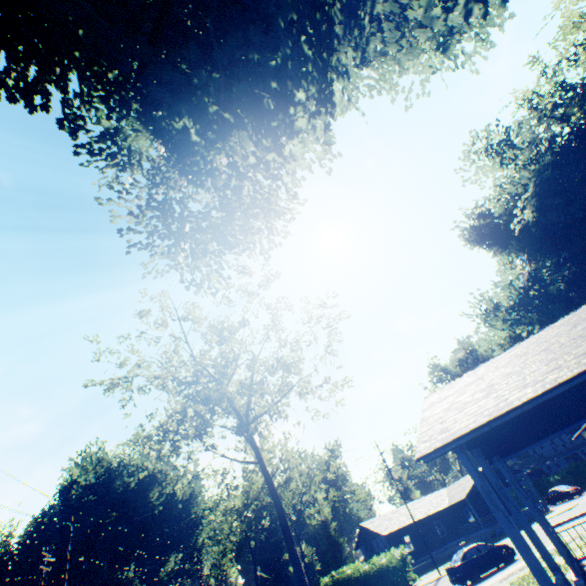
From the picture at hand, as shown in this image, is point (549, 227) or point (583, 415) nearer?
point (583, 415)

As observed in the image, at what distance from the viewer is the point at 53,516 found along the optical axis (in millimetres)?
55162

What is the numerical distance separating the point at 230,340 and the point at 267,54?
46.5 feet

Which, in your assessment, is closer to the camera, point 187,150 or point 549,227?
point 187,150

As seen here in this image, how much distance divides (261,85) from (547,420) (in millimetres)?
18316

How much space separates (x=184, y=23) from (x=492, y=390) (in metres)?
17.2

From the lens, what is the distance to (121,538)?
49760mm

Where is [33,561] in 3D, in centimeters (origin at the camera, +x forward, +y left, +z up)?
(4352, 3516, -3626)

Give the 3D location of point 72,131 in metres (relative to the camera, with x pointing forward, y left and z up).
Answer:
(14.41, 10.13, 7.42)

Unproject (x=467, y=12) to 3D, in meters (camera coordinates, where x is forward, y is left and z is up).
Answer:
(12.00, -6.61, 10.66)

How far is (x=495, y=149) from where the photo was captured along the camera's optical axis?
21.3m

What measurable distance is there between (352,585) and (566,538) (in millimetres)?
32103

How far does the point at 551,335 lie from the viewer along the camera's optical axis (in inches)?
349

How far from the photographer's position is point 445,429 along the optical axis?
6601 mm

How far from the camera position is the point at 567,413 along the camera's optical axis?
31.4ft

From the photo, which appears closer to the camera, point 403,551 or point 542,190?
point 542,190

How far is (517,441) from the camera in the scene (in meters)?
10.7

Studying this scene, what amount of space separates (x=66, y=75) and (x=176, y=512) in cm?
6910

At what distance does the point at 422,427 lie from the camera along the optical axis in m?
7.84

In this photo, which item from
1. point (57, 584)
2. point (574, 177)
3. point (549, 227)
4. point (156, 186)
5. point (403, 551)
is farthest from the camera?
point (57, 584)

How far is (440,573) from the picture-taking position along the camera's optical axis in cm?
2910

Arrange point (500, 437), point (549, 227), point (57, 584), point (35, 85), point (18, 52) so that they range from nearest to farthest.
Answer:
point (500, 437), point (18, 52), point (35, 85), point (549, 227), point (57, 584)

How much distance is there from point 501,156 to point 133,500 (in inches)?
2672
